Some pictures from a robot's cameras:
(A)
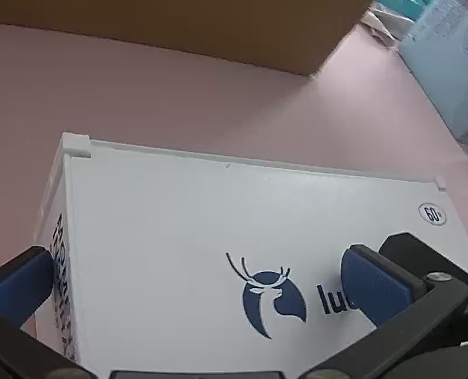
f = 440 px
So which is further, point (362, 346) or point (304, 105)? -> point (304, 105)
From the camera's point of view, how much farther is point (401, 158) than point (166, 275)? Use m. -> 0.304
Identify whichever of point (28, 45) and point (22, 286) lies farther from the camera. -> point (28, 45)
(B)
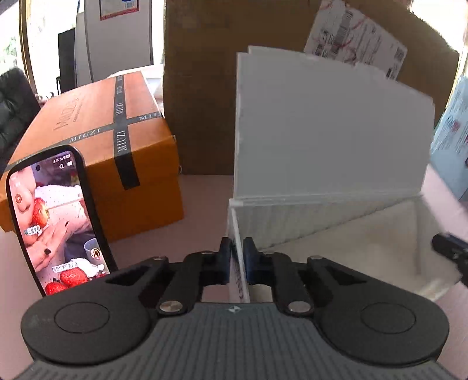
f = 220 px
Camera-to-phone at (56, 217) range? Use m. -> 0.127
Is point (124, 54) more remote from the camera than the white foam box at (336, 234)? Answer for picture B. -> yes
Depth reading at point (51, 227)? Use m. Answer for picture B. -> 0.125
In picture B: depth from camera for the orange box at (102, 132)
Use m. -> 0.187
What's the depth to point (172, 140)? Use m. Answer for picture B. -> 0.179
